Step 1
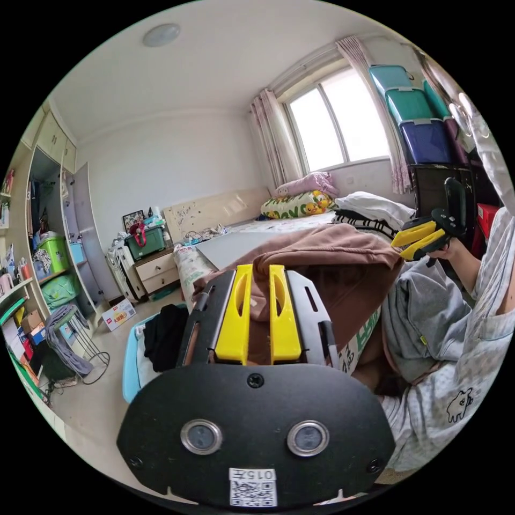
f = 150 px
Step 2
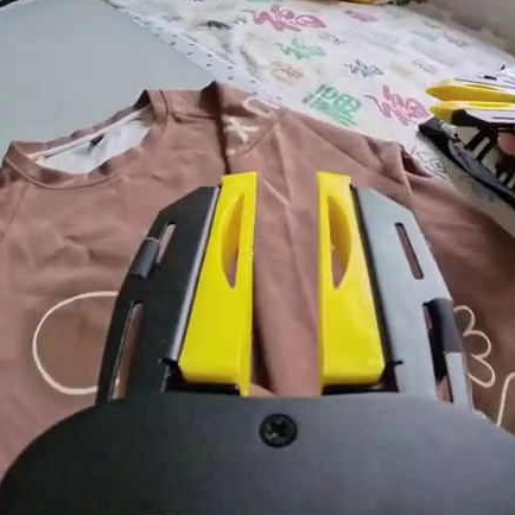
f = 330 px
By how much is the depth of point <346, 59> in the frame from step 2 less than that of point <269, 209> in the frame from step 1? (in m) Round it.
1.7 meters
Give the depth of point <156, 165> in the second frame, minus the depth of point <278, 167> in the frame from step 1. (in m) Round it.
-2.1 meters
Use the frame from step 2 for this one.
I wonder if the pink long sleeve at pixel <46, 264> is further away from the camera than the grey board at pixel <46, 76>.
No
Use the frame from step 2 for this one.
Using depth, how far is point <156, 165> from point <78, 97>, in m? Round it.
About 0.3 meters
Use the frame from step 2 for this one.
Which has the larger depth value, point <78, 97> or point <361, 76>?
Point <361, 76>
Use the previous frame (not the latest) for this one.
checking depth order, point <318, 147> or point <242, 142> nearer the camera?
Point <318, 147>
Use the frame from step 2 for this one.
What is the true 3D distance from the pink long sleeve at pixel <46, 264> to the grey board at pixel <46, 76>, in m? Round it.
About 0.5 meters
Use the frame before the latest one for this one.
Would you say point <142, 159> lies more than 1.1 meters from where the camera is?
Yes
